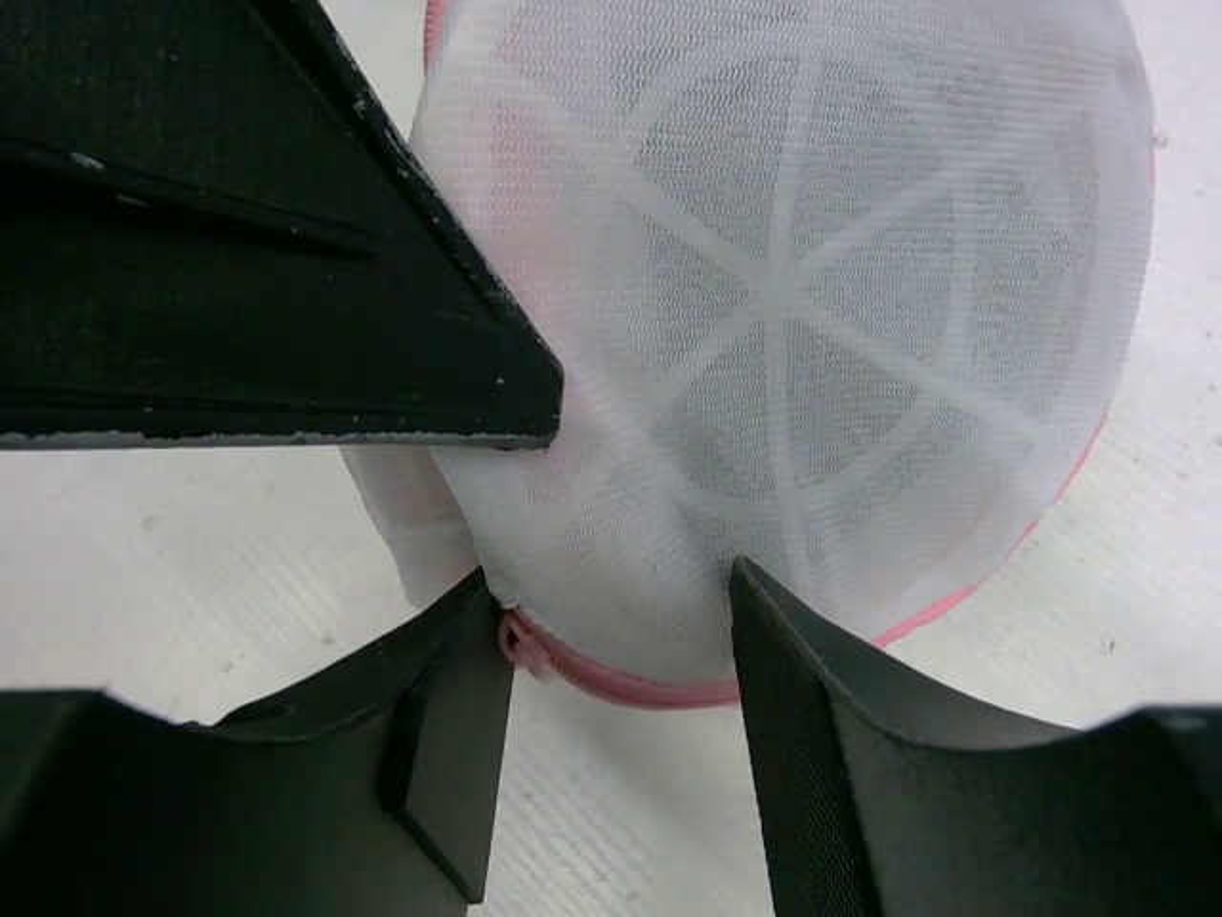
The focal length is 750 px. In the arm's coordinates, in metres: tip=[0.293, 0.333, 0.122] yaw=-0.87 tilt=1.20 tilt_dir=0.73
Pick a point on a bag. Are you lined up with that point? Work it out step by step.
Bag: at (821, 325)
Spot straight below the gripper: (619, 560)
Gap right in the image: about 0.038 m
Gap up in the image: about 0.036 m
Image right, in the arm's axes = (cos(yaw), sin(yaw)) = (cos(-0.87), sin(-0.87)) = (0.645, -0.764)
Image up, in the arm's axes = (-sin(yaw), cos(yaw)) = (0.764, 0.645)
Move = gap right * image right + gap up * image up = 0.038 * (0.645, -0.764) + 0.036 * (0.764, 0.645) = (0.052, -0.006) m
Target = tip + move = (0.293, 0.333) + (0.052, -0.006) = (0.345, 0.327) m
Length of the move = sqrt(0.052^2 + (-0.006)^2) = 0.052 m
Lined up (within 0.02 m)? 0.052 >= 0.02, so no
